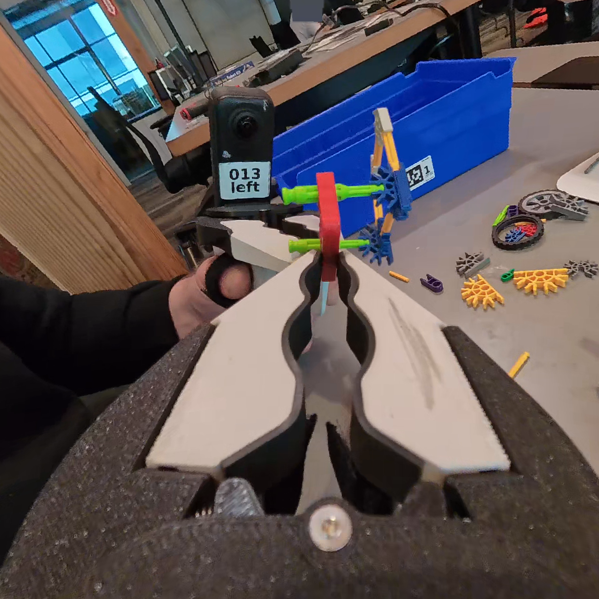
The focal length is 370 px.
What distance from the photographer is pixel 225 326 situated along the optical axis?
97 mm

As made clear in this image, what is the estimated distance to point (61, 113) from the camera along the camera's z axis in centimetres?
69.6

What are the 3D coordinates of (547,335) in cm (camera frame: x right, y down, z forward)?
(17.4, 2.5, 23.8)

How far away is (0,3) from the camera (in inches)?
187.74

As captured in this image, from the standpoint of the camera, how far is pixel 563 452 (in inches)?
2.44

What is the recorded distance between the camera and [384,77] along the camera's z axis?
805 millimetres

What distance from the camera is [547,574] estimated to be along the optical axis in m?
0.04

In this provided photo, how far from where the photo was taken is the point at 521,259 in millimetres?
300

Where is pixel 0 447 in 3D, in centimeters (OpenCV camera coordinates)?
(-20.0, 10.0, 27.2)

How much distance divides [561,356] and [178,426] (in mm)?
246

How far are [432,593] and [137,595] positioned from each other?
0.118 ft

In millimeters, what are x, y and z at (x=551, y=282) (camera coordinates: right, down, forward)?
(196, -14, 264)

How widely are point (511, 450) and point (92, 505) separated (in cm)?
7.1

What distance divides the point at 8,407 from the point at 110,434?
0.29 metres

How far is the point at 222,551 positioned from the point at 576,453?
2.40 inches

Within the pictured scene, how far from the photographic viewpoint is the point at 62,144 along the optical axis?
0.64 m

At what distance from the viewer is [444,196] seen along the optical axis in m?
0.43
